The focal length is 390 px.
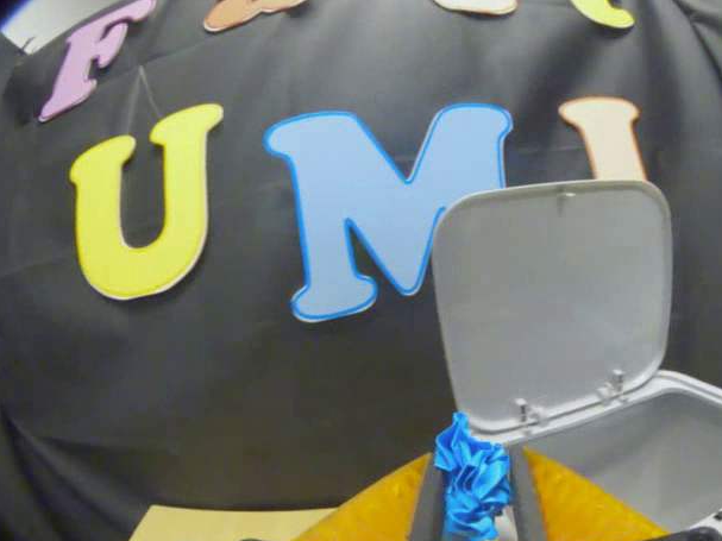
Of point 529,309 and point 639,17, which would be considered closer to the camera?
point 529,309

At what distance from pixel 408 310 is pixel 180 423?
1.468 ft

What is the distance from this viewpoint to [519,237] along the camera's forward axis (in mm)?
243

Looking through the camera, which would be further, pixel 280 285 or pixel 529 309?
pixel 280 285

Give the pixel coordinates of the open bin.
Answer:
[686, 453]

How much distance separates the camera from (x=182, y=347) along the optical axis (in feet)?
1.788

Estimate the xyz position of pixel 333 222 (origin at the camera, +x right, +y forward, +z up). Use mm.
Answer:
(-41, 540, 76)

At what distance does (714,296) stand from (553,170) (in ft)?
1.223

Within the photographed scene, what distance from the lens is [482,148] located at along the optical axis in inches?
21.63

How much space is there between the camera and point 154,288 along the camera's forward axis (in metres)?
0.548

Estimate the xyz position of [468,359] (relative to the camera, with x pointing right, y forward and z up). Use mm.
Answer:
(76, 262, -74)

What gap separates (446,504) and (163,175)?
63.0cm

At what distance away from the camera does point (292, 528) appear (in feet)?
1.681

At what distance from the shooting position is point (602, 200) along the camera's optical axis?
236 mm

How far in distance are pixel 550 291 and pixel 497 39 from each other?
583 mm

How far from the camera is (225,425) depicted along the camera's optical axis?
551mm

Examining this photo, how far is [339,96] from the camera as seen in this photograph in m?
0.539
